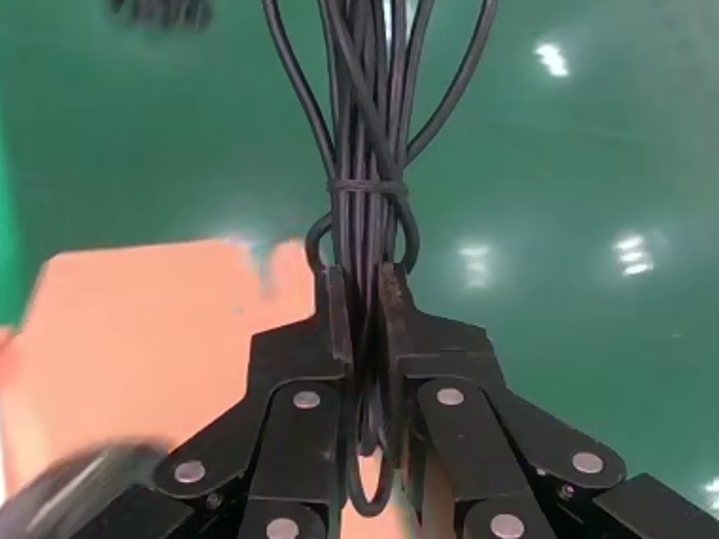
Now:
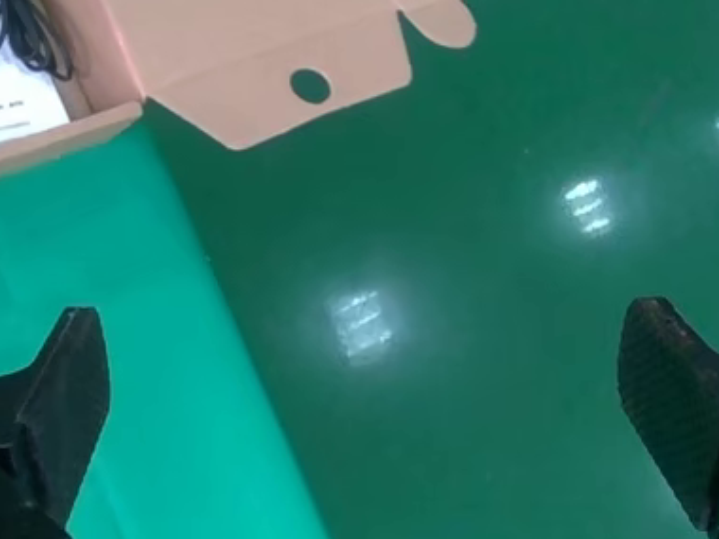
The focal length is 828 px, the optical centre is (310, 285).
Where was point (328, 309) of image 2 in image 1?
out of view
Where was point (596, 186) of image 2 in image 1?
out of view
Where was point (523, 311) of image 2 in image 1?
out of view
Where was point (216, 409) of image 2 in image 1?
out of view
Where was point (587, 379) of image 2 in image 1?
out of view
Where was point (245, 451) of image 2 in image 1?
out of view
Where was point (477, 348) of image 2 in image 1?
out of view
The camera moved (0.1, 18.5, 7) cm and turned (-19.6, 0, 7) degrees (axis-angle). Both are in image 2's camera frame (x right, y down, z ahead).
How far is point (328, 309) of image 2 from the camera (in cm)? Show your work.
Match in image 1: out of view, so can't triangulate
Depth by eye ≈ 50.5 cm
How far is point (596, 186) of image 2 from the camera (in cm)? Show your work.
Match in image 1: out of view, so can't triangulate
Depth by eye ≈ 66.7 cm
